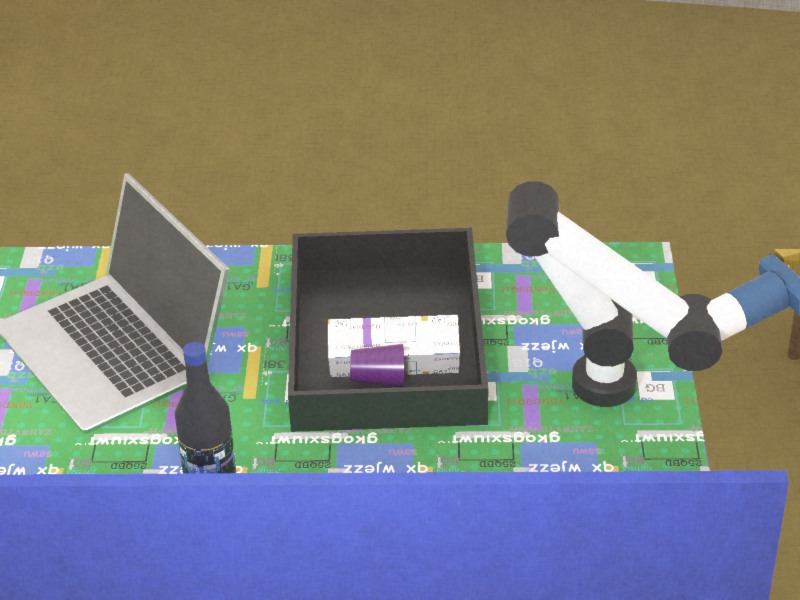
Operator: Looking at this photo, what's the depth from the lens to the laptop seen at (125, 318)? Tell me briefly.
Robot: Approximately 9.3 ft.
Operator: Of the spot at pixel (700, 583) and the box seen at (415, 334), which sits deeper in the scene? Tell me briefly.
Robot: The box seen at (415, 334), by depth.
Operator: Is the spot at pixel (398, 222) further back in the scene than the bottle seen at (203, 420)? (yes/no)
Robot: yes
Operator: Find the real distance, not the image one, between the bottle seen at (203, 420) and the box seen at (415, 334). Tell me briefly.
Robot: 1.5 ft
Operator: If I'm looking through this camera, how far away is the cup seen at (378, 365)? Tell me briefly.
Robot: Around 8.6 ft.
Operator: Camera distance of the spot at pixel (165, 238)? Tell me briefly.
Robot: It's about 9.1 ft away.
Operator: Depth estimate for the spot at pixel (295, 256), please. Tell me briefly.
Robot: The spot at pixel (295, 256) sits about 9.4 ft away.
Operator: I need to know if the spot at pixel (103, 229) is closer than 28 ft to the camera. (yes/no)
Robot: yes
